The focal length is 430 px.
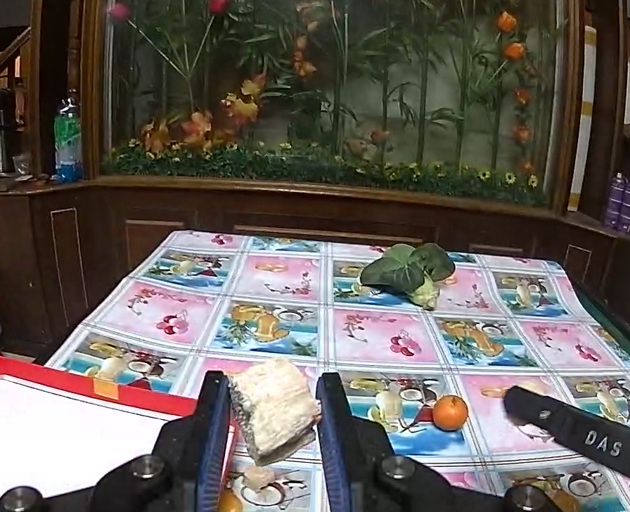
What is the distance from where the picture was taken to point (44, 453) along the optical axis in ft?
0.897

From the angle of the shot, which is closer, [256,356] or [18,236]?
[256,356]

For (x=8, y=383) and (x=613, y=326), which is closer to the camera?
(x=8, y=383)

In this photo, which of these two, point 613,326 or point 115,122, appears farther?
point 115,122

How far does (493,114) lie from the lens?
149.7 centimetres

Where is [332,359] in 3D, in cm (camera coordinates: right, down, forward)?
(2.1, 11.8, 48.5)

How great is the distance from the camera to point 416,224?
1.501m

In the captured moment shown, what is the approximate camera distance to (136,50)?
4.484 ft

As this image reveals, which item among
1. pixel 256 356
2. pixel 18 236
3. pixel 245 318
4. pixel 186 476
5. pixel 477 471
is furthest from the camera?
pixel 18 236

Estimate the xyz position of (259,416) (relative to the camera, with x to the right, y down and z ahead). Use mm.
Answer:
(-13, 40, 104)

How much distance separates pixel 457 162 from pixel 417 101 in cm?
27.1

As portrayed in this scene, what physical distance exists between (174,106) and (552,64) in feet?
4.774

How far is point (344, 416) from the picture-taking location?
0.097 metres

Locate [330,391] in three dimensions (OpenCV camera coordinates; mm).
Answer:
(4, 34, 107)

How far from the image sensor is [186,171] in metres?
1.480

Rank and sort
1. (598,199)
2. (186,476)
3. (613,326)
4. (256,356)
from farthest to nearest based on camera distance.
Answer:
(598,199) → (613,326) → (256,356) → (186,476)

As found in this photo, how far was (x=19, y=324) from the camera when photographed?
146.1 centimetres

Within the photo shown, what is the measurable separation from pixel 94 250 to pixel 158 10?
0.941 metres

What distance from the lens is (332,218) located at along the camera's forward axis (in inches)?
58.65

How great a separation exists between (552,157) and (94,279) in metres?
1.861

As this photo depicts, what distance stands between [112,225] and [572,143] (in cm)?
178.3

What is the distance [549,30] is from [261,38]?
111.6cm

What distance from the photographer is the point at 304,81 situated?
4.646 feet
